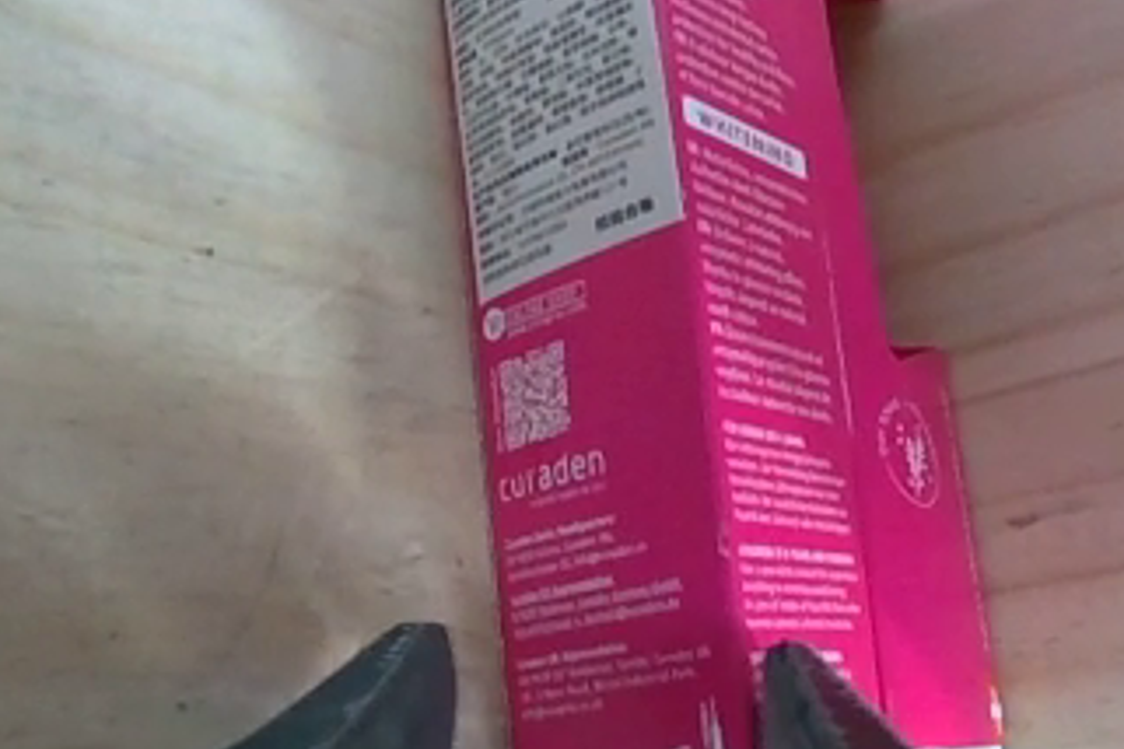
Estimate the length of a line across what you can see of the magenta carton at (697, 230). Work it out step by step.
Actual size ~ 5.6 cm
Opposite edges: (472, 251), (862, 216)
Size in pixels = sqrt((862 - 472)**2 + (251 - 216)**2) = 392 px
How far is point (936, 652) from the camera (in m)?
0.190
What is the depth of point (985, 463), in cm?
21.2
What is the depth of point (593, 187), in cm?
17.2
